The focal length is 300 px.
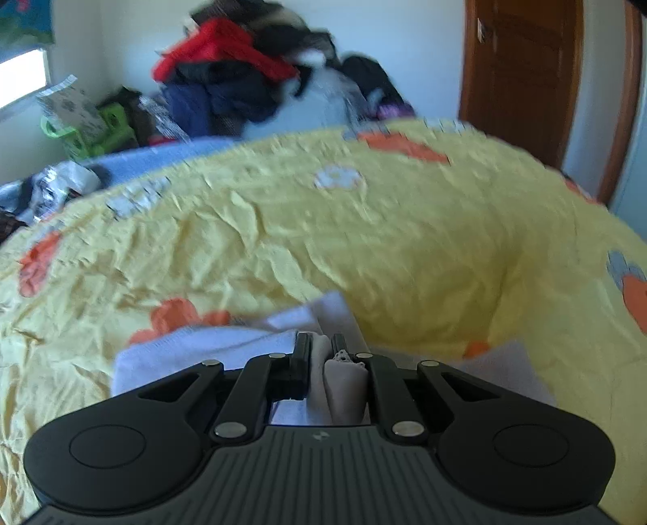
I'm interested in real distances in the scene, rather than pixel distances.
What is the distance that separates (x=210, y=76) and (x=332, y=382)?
1291 millimetres

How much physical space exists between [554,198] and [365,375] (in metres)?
0.406

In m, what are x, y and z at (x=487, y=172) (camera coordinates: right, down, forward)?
(0.245, -0.140, 0.379)

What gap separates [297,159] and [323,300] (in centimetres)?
27.8

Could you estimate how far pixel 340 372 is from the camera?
98mm

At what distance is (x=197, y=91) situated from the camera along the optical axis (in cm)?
103.3

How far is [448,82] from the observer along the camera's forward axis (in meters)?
1.450

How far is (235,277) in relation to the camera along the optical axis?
245mm

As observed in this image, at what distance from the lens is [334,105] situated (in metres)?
1.254

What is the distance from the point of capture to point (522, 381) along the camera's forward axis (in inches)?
5.95

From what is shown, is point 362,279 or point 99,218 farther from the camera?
point 99,218

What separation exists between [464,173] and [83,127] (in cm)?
198.6

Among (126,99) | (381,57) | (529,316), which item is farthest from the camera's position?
(126,99)

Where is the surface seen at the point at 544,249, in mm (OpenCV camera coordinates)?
(233, -19, 251)

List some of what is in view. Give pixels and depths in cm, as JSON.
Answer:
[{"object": "cloth", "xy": [344, 380], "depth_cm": 9.3}, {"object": "brown door", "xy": [521, 72], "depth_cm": 126.0}, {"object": "green chair", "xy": [120, 139], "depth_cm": 150.7}, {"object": "bedspread", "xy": [364, 242], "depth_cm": 27.5}]

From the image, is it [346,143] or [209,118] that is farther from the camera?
[209,118]

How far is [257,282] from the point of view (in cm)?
23.9

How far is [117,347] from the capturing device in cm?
19.0
